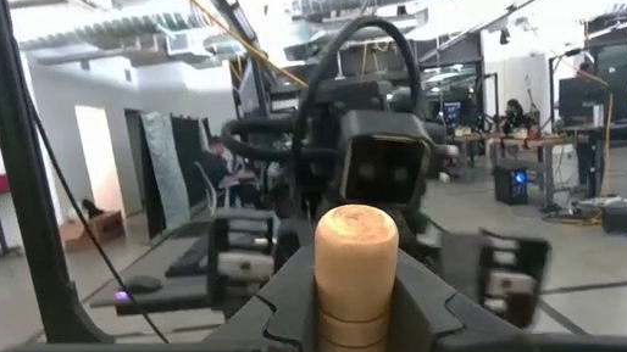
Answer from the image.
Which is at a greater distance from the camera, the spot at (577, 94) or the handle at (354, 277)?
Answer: The spot at (577, 94).
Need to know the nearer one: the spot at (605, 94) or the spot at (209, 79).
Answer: The spot at (605, 94).
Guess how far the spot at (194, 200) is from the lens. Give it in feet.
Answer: 17.9 feet.
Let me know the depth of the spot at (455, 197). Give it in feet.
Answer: 19.6 feet.
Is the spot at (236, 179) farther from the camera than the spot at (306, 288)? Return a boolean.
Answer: True
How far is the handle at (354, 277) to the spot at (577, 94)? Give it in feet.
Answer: 17.6 feet.
